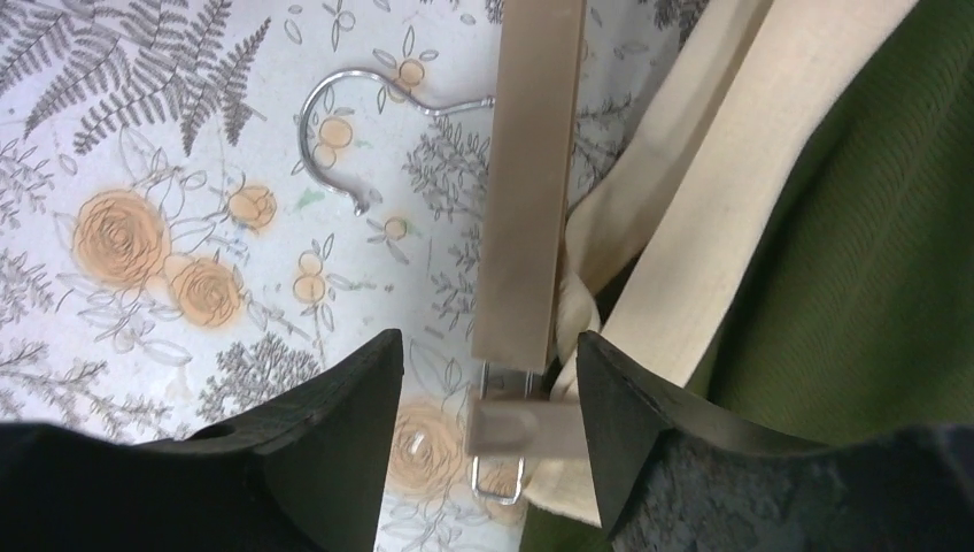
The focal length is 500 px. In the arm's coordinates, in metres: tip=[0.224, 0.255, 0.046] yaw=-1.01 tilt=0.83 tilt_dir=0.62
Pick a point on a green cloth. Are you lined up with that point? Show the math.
Green cloth: pixel (843, 359)
Going straight down, the gripper lands at: (492, 330)
Offset right in the image ~ 0.118 m
Offset up in the image ~ -0.010 m
Image right, in the arm's axes = (cos(yaw), sin(yaw)) = (cos(-1.01), sin(-1.01)) = (0.532, -0.847)
Image up, in the arm's axes = (-sin(yaw), cos(yaw)) = (0.847, 0.532)
Move = offset right * image right + offset up * image up = 0.118 * (0.532, -0.847) + (-0.010) * (0.847, 0.532) = (0.054, -0.105) m
Target = tip + move = (0.224, 0.255) + (0.054, -0.105) = (0.278, 0.150) m
Distance to move = sqrt(0.054**2 + (-0.105)**2) = 0.118 m
Lined up (within 0.02 m)? 0.118 >= 0.02, so no
